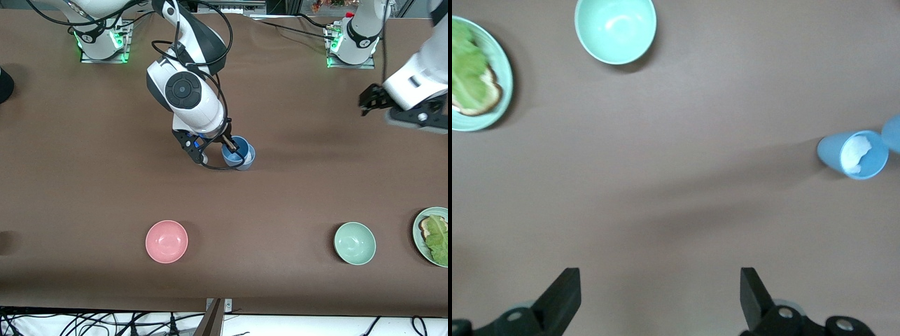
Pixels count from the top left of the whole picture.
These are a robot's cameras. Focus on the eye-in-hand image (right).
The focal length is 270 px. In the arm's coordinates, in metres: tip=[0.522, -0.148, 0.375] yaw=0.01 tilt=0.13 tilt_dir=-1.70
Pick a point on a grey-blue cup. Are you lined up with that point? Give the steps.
Grey-blue cup: pixel (858, 155)
Spot straight below the gripper: (676, 160)
Offset right in the image ≈ 0.316 m
Offset up in the image ≈ 0.019 m
Image right, in the arm's axes = (cos(yaw), sin(yaw)) = (cos(0.01), sin(0.01)) = (1.000, 0.010)
Image up, in the arm's axes = (-sin(yaw), cos(yaw)) = (-0.010, 1.000)
Move = offset right × image right + offset up × image up = 0.316 × (1.000, 0.010) + 0.019 × (-0.010, 1.000) = (0.316, 0.022) m
Target = tip + move = (0.522, -0.148) + (0.316, 0.022) = (0.838, -0.126) m
Distance to move = √(0.316² + 0.022²) = 0.317 m
Lined up (within 0.02 m)? 0.317 ≥ 0.02, so no
